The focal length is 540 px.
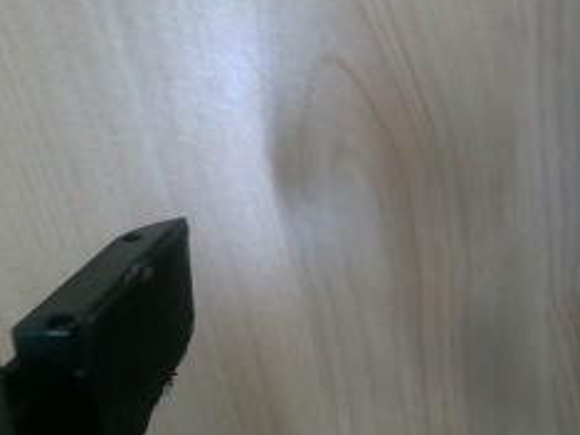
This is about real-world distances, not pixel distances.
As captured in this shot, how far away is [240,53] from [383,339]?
0.273 ft

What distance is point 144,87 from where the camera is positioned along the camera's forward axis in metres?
0.135

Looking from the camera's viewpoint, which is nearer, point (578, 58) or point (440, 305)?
point (578, 58)

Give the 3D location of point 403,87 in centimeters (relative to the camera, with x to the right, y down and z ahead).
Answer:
(2.7, -3.0, 12.4)

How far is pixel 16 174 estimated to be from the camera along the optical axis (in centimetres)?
15.0

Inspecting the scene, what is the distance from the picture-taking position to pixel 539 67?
117 mm

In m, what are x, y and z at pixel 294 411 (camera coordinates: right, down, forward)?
(0.002, 0.058, 0.159)

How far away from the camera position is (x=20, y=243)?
0.513ft

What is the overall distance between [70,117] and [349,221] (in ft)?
0.246

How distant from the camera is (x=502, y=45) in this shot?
0.383 feet

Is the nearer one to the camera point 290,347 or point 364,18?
point 364,18

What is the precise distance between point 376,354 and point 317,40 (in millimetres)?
84

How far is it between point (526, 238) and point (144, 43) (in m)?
0.105

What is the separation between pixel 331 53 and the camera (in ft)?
0.408

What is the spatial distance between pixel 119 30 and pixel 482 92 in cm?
8.7

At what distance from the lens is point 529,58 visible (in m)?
0.117

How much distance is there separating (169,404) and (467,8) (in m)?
0.137

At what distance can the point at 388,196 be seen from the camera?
13.3 centimetres

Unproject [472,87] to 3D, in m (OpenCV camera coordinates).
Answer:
(0.042, -0.030, 0.121)

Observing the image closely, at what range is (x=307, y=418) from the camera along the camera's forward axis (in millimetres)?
159

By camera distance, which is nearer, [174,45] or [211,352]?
[174,45]
